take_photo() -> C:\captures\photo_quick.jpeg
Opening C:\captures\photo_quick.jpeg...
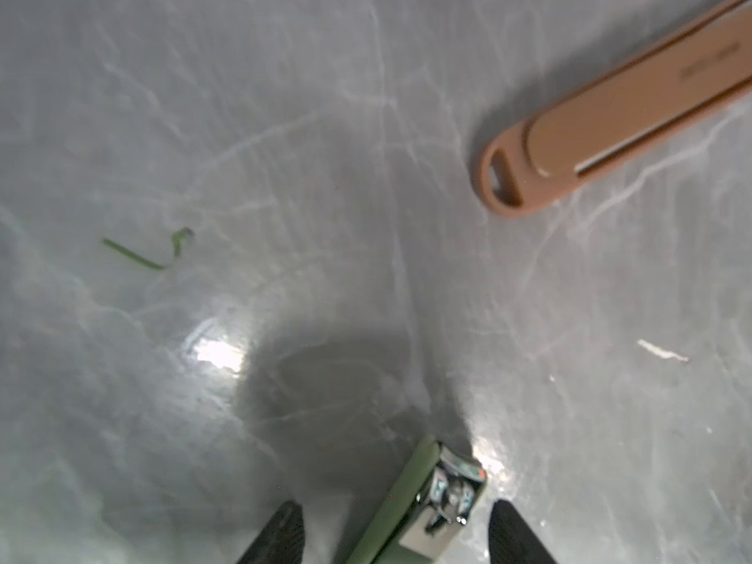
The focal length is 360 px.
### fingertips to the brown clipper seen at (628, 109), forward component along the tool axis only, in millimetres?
~29 millimetres

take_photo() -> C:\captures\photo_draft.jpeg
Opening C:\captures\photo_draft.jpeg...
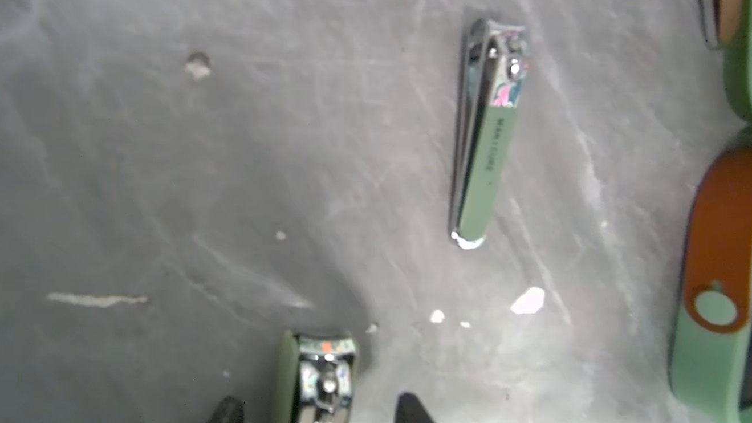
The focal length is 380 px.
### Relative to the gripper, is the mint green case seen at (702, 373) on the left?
no

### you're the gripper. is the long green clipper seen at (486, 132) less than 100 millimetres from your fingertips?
yes

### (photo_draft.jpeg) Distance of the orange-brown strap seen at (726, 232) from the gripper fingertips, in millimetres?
~155 millimetres

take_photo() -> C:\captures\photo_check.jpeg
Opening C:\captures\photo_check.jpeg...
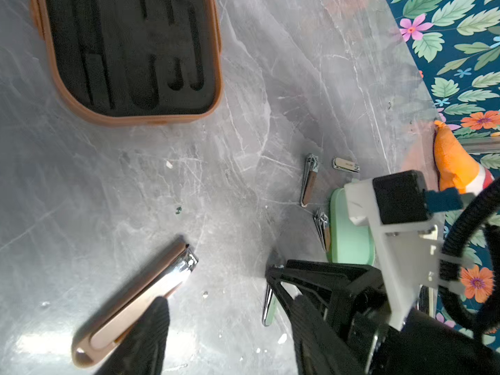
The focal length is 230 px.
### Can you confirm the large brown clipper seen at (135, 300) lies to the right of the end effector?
no

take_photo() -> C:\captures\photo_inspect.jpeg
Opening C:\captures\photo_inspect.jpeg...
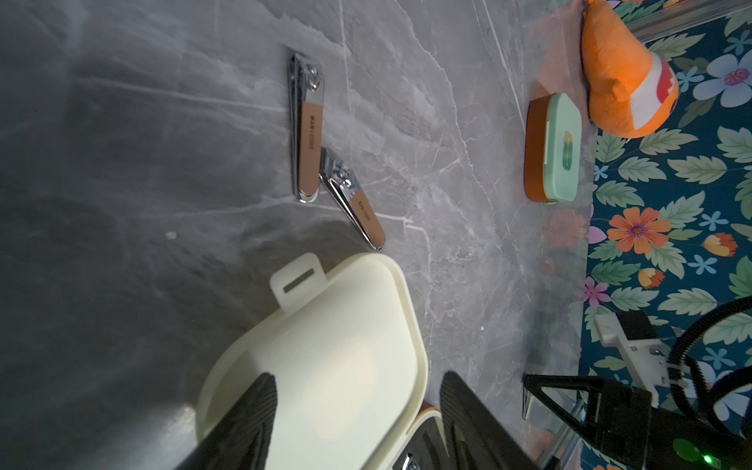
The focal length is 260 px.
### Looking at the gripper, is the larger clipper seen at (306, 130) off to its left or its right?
left

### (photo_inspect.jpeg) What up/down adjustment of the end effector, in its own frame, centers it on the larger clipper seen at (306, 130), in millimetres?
up by 75 millimetres

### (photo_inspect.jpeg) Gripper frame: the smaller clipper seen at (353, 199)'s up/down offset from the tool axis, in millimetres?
up by 44 millimetres

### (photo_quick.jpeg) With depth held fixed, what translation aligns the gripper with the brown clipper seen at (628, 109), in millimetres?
right by 51 millimetres; up by 91 millimetres

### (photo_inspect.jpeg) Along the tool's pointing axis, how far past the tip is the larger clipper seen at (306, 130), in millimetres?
~60 millimetres

